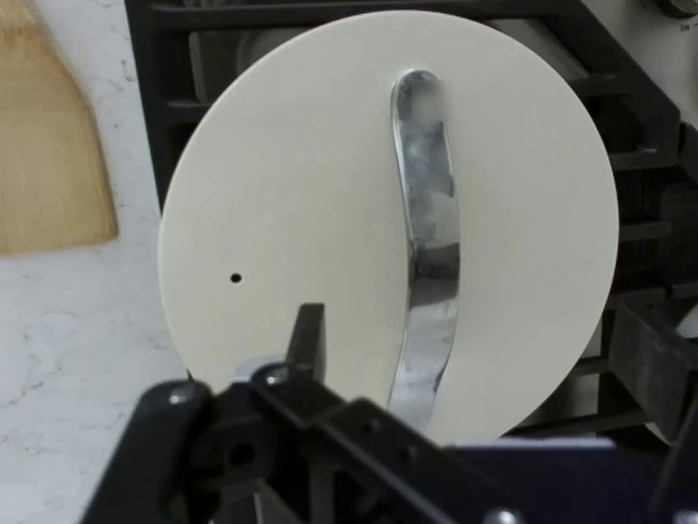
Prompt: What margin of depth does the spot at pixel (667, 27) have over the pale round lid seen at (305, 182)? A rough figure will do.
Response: 7 cm

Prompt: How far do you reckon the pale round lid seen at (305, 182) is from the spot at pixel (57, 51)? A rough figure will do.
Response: 13 cm

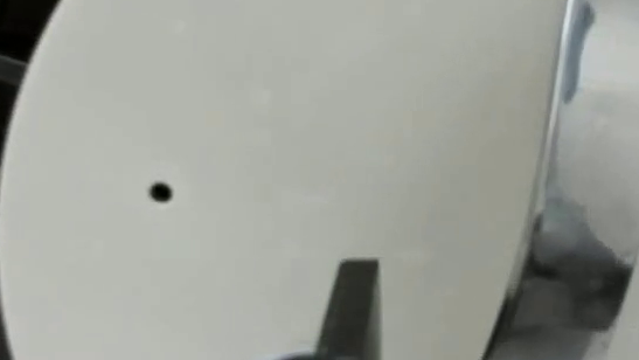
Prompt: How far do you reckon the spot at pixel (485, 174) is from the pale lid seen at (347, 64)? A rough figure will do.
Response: 3 cm

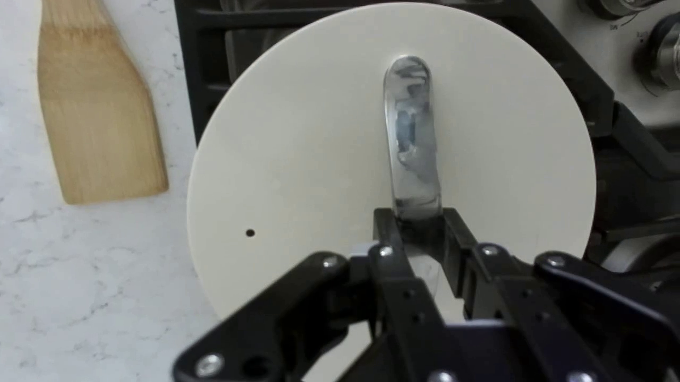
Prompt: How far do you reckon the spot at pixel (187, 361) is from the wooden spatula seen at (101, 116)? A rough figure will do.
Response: 20 cm

